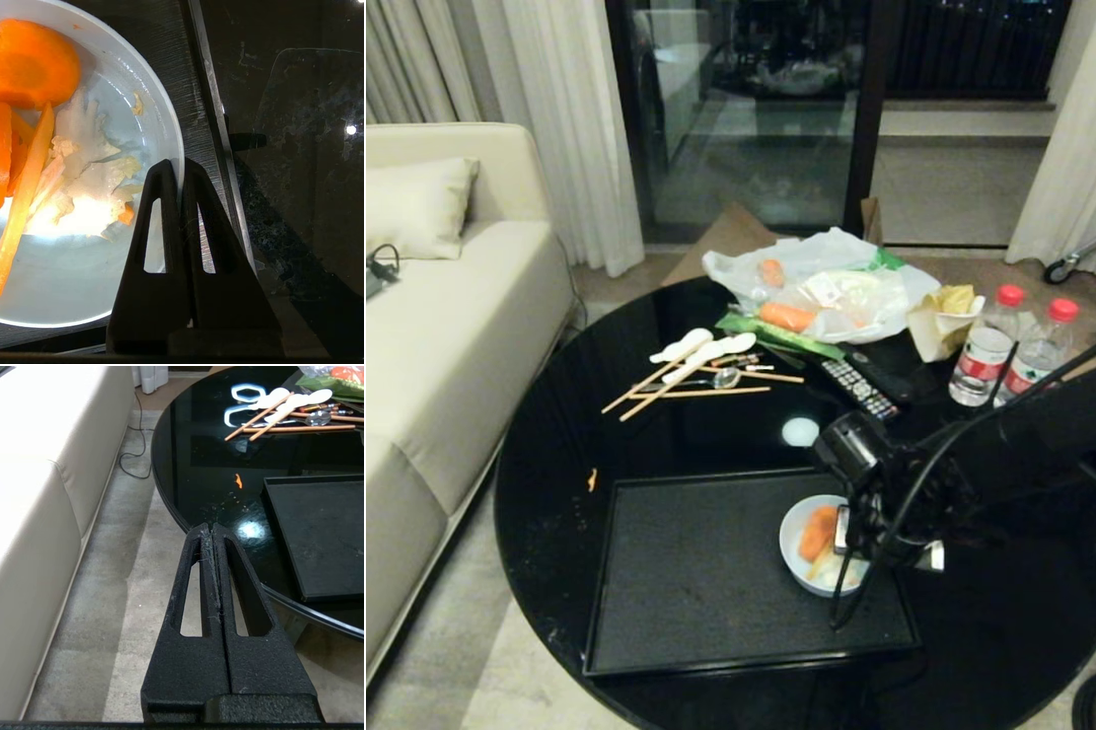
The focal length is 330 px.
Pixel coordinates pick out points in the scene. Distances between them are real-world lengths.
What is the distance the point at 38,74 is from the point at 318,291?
7.28 inches

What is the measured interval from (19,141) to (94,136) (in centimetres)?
3.3

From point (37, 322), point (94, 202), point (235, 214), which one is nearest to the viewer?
point (37, 322)

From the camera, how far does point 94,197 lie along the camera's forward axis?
0.497ft

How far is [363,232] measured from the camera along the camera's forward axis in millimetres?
182

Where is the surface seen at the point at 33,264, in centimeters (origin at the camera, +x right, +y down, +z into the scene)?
(-7.2, 4.0, 15.0)

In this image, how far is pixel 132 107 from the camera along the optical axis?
14.8 cm

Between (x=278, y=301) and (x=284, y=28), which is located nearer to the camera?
(x=284, y=28)

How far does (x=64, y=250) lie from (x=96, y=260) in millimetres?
18

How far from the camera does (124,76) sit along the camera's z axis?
14.1 cm

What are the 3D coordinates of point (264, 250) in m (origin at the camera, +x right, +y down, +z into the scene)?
(0.045, 0.038, 0.183)

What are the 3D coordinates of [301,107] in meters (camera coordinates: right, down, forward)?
(0.056, -0.035, 0.160)

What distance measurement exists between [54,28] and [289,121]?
113 millimetres

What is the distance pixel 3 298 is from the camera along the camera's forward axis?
0.134 meters

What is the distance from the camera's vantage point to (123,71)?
140mm

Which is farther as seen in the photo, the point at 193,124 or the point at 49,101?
the point at 193,124

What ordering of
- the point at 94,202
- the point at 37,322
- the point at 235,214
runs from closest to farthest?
1. the point at 37,322
2. the point at 94,202
3. the point at 235,214

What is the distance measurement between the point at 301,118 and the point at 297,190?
37 mm

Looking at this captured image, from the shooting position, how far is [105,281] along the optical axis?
14.6 centimetres

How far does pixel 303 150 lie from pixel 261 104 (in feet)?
0.104

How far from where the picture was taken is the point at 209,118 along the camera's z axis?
158 mm

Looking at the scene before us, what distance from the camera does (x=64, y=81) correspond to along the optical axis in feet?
0.436
